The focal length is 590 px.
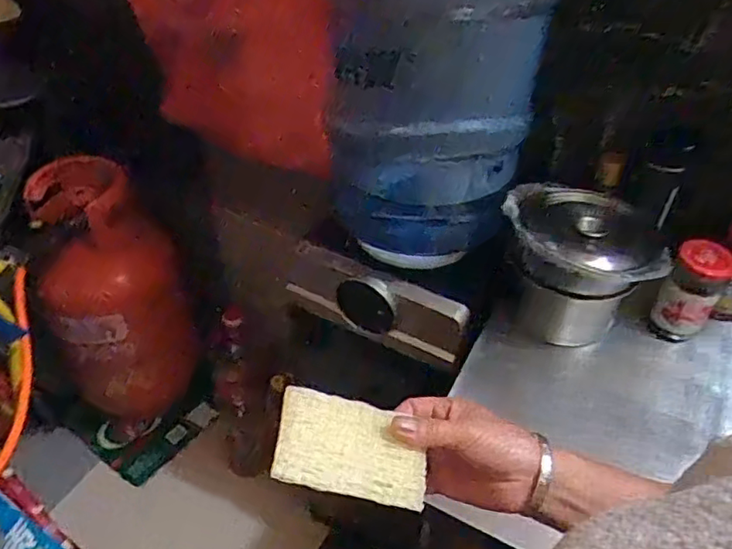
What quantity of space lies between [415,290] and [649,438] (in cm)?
31.7

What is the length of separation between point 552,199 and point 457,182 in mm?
145

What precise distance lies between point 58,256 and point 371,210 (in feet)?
2.674

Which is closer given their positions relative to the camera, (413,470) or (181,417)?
(413,470)

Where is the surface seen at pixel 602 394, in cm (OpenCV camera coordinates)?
(27.7, 14.1, 68.4)

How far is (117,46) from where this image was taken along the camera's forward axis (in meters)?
1.265

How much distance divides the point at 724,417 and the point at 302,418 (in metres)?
0.515

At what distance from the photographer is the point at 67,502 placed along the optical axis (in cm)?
137.8

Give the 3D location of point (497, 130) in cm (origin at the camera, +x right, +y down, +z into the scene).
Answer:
(14.0, -15.4, 62.4)

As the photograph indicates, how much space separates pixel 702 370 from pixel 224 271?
0.959 meters

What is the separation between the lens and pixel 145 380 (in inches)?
55.46

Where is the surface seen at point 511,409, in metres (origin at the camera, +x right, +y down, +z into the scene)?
(0.169, 0.156, 0.676)

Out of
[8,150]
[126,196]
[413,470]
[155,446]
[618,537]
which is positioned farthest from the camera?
[155,446]

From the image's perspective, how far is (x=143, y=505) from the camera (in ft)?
4.656

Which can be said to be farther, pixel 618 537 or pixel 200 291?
pixel 200 291

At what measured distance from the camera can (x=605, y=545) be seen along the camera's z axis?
278 mm

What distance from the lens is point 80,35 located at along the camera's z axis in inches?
50.02

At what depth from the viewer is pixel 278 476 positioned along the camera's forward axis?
1.268ft

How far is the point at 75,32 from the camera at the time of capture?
4.164 ft

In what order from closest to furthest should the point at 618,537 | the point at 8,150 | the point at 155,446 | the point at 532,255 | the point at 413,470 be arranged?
1. the point at 618,537
2. the point at 413,470
3. the point at 532,255
4. the point at 8,150
5. the point at 155,446

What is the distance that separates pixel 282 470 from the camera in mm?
387

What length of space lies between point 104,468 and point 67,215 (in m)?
0.646

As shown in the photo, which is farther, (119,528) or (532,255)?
(119,528)
